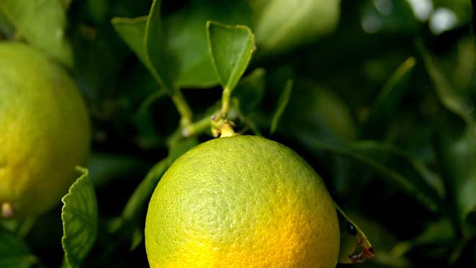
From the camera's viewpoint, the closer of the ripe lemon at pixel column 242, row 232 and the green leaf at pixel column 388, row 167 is the ripe lemon.
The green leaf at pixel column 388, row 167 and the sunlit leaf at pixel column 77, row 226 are 15.8 centimetres apart.
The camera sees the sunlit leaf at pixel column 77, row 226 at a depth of 39.8 centimetres.
